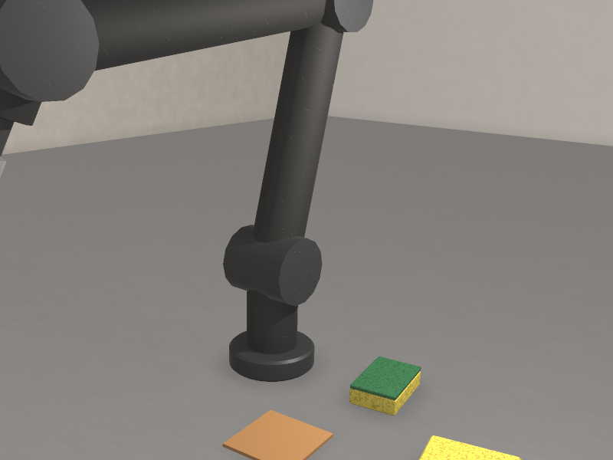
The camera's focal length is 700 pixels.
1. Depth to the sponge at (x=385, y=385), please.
Somewhere near 40.9 in.
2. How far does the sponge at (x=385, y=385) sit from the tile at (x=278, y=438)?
They're about 7.4 in apart.
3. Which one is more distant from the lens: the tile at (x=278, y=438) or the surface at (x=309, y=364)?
The surface at (x=309, y=364), by depth.
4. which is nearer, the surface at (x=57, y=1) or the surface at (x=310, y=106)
The surface at (x=57, y=1) is the nearer one.
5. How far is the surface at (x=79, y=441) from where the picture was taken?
Around 36.8 in.
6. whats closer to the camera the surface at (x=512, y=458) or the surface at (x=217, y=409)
The surface at (x=512, y=458) is nearer the lens.
